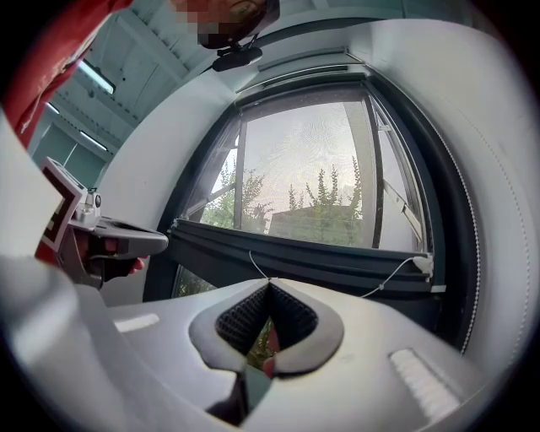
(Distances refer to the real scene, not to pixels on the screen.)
The straight-line distance between the spot at pixel <304, 126> and the spot at pixel <270, 180> is 32.3 cm.
From the lens, the spot at pixel <164, 218> is about 39.1 cm away.
The spot at pixel <270, 180> lies at roughly 63.3 cm from the camera.
The distance separating the spot at pixel <255, 248> and the spot at pixel <258, 195> is roughly 46.7 cm.
Out of the spot at pixel <159, 143> and the spot at pixel <258, 195>, the one further from the camera is the spot at pixel <258, 195>.
From the lens, the spot at pixel <255, 248> is about 23.1 cm away.
